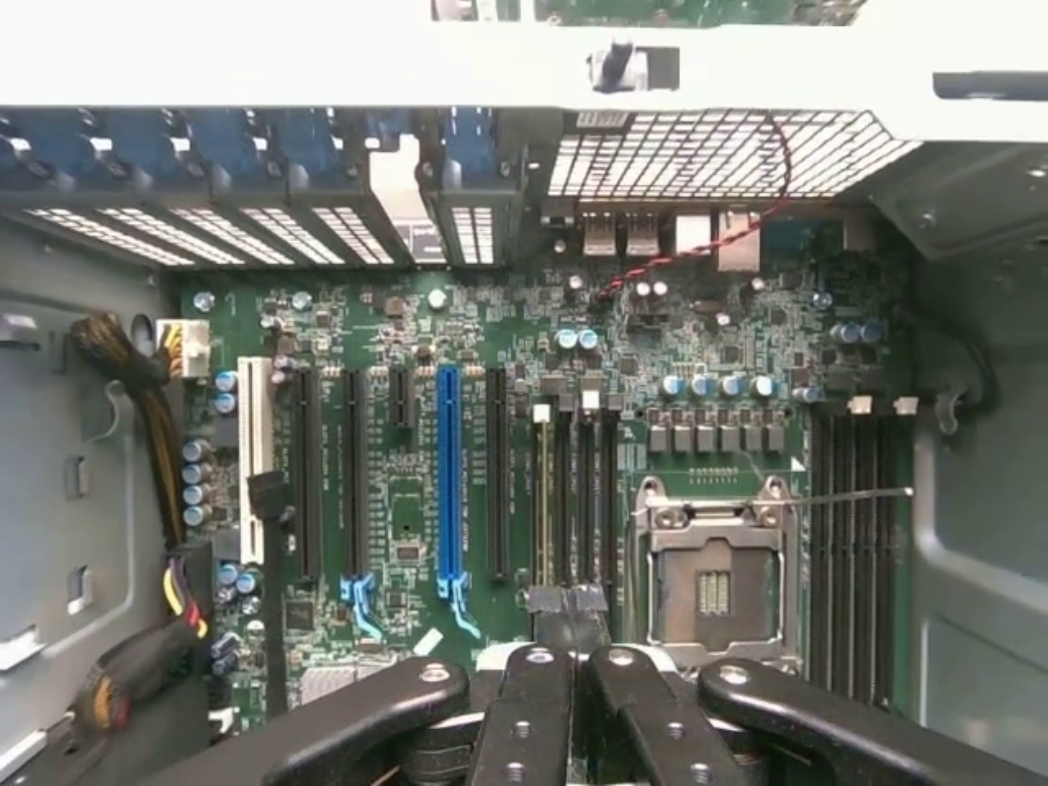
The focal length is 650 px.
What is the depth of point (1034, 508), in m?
0.230
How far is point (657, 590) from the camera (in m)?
0.284
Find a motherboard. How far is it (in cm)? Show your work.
Pixel: (475, 433)
Endpoints: (187, 505), (812, 447)
Apparent size = √((812 − 187)² + (505 − 447)²) = 628 px
Physical size ≈ 27.3 cm
Depth = focal length × physical size / apparent size = 650 × 27.3 / 628 = 28.3 cm
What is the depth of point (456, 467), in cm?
27.3
